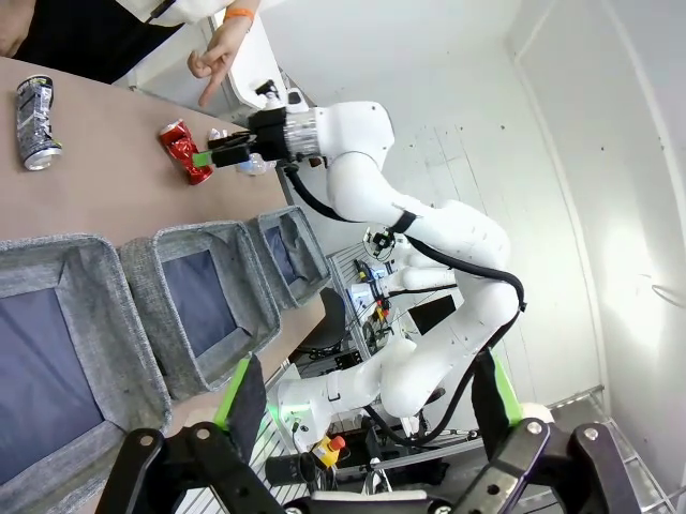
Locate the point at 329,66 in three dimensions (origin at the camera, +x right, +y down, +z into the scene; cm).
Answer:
(-15.2, -167.8, 303.3)

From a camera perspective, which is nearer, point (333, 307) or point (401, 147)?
point (333, 307)

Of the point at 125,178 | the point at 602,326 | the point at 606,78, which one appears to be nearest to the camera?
the point at 125,178

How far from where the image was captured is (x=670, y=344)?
191.8 cm

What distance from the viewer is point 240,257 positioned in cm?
70.3

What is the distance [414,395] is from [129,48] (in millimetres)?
979

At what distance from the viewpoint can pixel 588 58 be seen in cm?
193.0

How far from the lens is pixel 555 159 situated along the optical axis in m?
3.157

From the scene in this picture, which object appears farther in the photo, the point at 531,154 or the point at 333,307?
the point at 531,154

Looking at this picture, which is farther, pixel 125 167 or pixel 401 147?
pixel 401 147

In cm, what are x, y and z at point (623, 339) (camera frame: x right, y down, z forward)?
(238.9, 66.5, 273.0)

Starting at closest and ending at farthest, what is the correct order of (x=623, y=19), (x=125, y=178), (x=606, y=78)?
(x=125, y=178), (x=623, y=19), (x=606, y=78)

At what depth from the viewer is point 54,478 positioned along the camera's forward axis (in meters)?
0.253

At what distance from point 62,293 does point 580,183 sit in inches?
136.18

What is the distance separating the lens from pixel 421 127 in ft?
11.140

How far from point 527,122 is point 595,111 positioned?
42.17 inches

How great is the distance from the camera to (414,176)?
3491 mm

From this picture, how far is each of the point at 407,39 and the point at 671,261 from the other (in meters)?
2.568

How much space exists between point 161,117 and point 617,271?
319.4cm

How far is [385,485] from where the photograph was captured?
1221 millimetres

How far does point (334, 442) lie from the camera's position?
41.62 inches

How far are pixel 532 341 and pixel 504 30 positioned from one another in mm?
2962

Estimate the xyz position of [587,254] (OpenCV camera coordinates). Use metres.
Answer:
(2.219, -0.083, 3.120)
